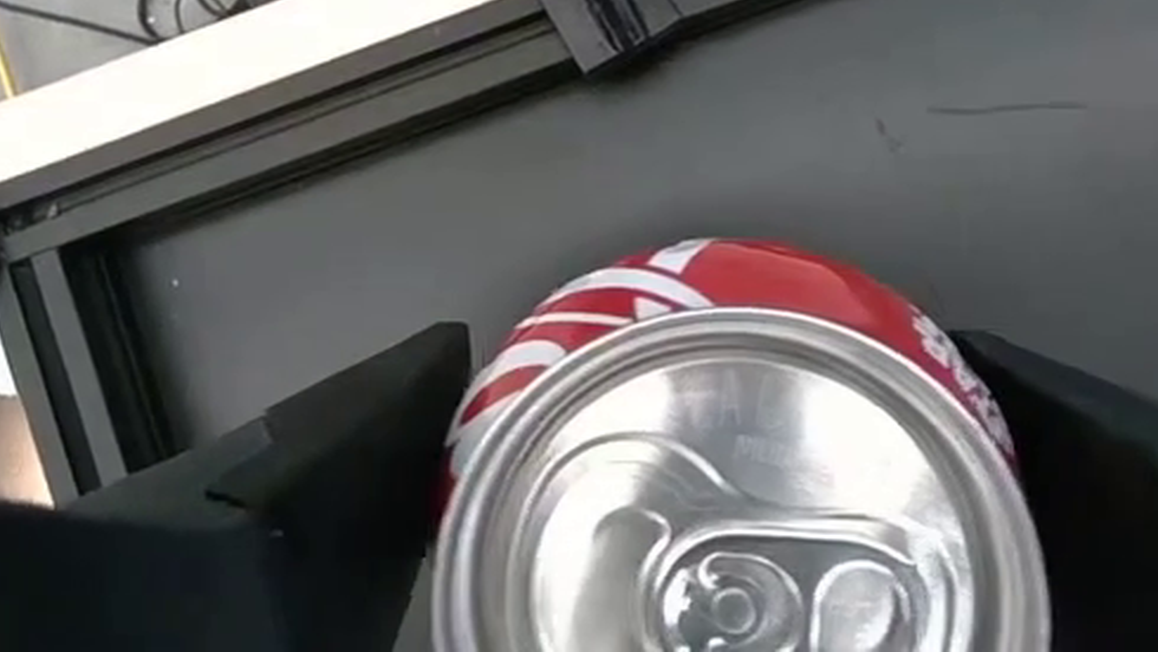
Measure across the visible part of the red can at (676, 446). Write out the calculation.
Actual size ≈ 5.9 cm
Opposite edges: (450, 446), (1010, 446)
Size in the image = 1010 - 450 = 560 px
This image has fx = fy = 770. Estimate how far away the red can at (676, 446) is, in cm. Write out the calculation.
Depth = focal length · actual size / size in the image = 770 · 5.9 / 560 = 8.1 cm
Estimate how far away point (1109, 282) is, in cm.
19.9
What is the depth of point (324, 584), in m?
0.068
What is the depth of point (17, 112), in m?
0.197
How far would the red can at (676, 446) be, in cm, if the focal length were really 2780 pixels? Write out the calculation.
Depth = focal length · actual size / size in the image = 2780 · 5.9 / 560 = 29.3 cm
